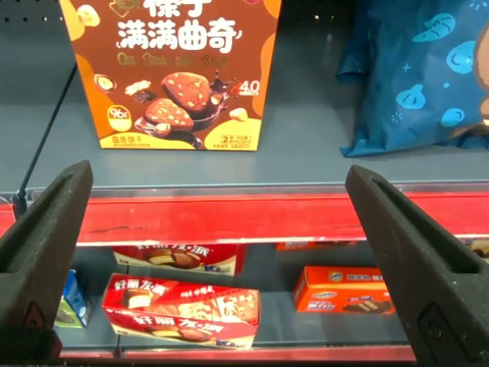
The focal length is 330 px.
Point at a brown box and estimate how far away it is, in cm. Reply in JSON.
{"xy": [173, 55], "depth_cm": 22.1}
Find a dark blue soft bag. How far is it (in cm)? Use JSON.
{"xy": [445, 95], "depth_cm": 23.4}
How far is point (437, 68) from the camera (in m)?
0.23
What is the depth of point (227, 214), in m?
0.26
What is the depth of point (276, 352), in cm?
54.4
